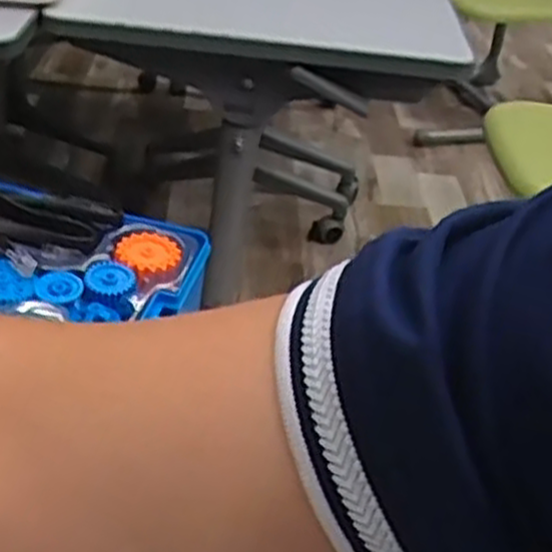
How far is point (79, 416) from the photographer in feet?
0.648

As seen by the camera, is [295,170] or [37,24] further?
[295,170]

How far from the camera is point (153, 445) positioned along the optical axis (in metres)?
0.188

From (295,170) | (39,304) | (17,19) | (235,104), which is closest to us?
(39,304)

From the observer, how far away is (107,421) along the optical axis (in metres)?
0.194

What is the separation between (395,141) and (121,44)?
1256 mm

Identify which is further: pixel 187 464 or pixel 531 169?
pixel 531 169

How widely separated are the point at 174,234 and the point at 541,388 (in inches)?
12.03

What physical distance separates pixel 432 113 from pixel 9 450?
2025mm

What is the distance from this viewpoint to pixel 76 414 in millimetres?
198

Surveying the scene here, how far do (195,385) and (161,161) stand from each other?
63.31 inches

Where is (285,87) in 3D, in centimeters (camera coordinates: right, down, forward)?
(0.7, -21.2, 93.1)

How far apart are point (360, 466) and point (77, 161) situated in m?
1.601

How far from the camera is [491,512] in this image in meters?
0.164

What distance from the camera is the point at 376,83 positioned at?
92.7cm

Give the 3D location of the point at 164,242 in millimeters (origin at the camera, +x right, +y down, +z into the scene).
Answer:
(-61, -18, 436)

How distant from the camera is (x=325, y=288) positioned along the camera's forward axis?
205 mm

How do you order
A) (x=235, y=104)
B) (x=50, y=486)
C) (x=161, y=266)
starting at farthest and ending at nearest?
1. (x=235, y=104)
2. (x=161, y=266)
3. (x=50, y=486)

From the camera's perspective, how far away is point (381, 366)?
171 mm

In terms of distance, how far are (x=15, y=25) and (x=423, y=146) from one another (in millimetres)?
1263

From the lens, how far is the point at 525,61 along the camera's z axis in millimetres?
2168

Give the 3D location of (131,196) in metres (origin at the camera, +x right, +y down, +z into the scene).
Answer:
(-0.340, -0.186, 1.865)
